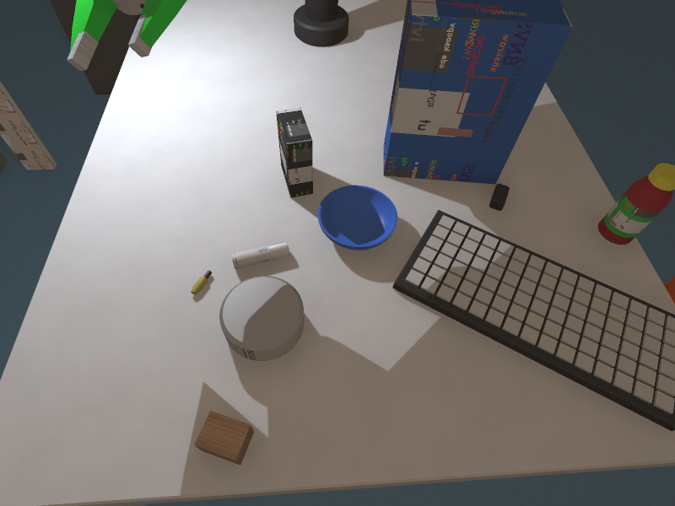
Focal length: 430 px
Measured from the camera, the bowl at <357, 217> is 545 mm away.
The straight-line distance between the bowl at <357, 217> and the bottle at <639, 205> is 327 mm.
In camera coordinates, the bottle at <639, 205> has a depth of 490 mm.
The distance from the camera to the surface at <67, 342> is 439 mm.
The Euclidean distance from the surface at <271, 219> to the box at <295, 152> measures 93 mm.
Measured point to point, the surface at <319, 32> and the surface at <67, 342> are 627 mm apart.
